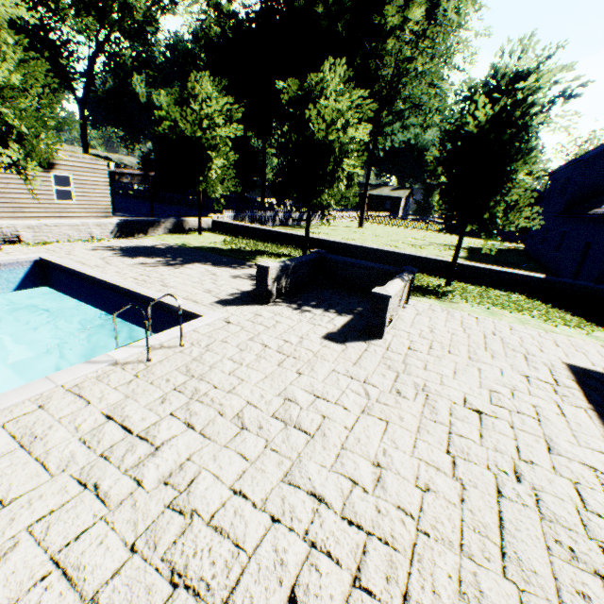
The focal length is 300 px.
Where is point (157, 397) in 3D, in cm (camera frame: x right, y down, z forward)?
(-202, 134, 421)

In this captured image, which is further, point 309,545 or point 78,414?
point 78,414

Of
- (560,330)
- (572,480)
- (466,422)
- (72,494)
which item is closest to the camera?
(72,494)

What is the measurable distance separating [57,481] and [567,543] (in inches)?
196

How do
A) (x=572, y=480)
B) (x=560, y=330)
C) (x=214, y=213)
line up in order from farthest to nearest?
(x=214, y=213) > (x=560, y=330) > (x=572, y=480)

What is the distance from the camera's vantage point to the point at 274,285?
8.16 metres

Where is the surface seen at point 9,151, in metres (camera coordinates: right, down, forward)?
(-8.77, -4.52, 9.07)

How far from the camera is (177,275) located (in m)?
9.77

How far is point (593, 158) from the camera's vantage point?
1903cm

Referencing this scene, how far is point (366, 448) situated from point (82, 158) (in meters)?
21.8

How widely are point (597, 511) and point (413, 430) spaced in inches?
76.5

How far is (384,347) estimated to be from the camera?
6.42 m

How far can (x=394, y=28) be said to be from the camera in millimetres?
29625

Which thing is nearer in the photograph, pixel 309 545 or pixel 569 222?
pixel 309 545

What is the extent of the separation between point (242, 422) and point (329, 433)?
1.15 m

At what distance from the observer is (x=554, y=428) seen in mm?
4484

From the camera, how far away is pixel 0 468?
301 centimetres

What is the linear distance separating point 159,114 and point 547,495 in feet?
194

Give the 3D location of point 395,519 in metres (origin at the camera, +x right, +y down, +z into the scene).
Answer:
(0.91, 2.12, 2.94)

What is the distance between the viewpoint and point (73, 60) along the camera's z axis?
3572 centimetres

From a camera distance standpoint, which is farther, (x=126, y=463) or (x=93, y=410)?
(x=93, y=410)

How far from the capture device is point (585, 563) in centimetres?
274

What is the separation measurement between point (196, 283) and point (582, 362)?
392 inches
